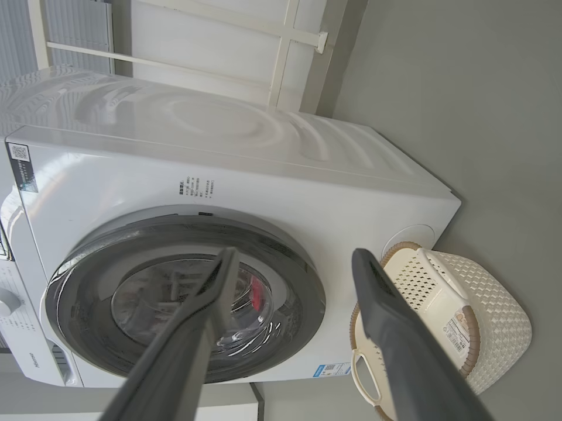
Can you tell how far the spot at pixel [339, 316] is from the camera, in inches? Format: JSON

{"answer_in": 23.1}

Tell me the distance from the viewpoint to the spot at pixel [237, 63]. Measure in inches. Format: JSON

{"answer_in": 51.2}

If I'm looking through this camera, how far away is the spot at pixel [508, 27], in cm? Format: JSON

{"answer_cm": 50.6}

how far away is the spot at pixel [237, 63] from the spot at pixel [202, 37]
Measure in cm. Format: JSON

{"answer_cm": 16.9}

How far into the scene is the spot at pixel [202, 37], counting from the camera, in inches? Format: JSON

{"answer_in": 49.1}

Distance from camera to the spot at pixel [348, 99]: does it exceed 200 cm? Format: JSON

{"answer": false}

